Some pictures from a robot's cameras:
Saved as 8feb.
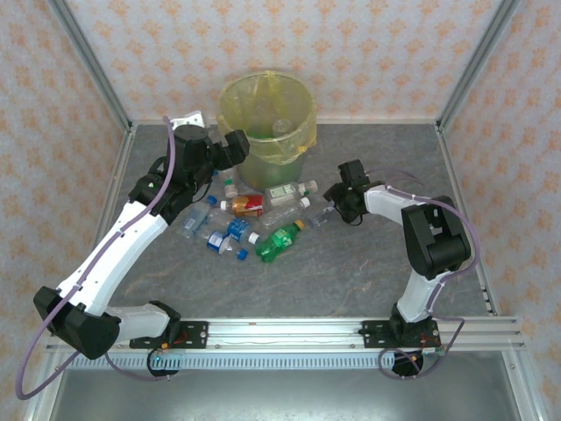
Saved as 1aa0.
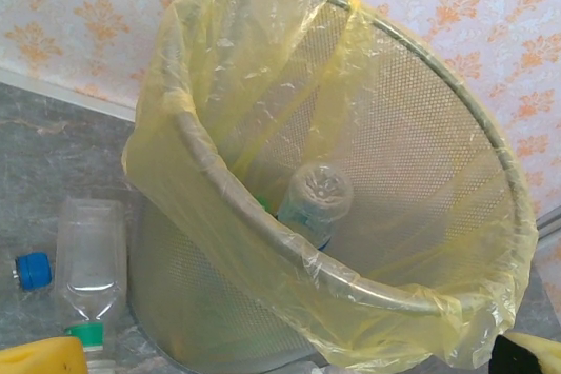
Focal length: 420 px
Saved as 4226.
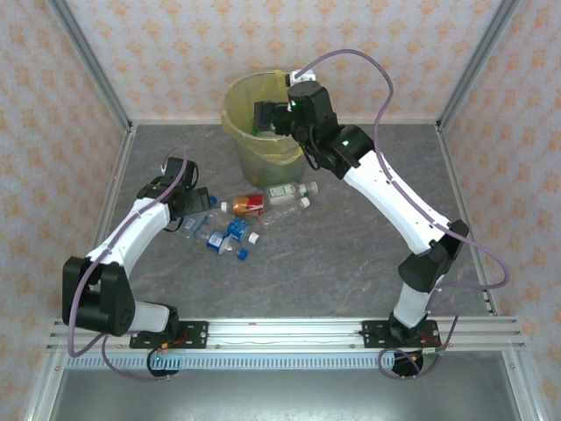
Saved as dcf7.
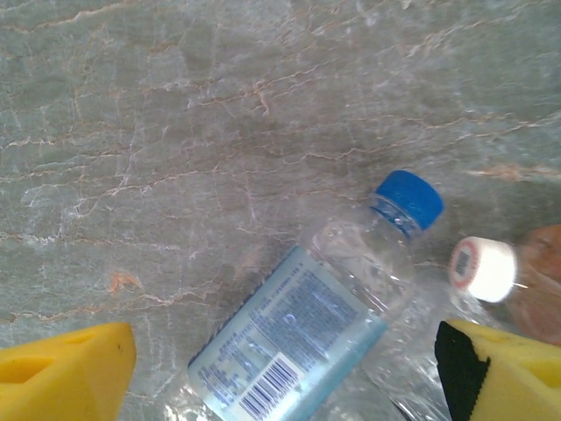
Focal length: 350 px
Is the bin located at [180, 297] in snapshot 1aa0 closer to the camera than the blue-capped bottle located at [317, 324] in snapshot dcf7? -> Nope
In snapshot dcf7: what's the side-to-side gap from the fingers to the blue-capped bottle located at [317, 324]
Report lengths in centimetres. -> 1.5 to the right
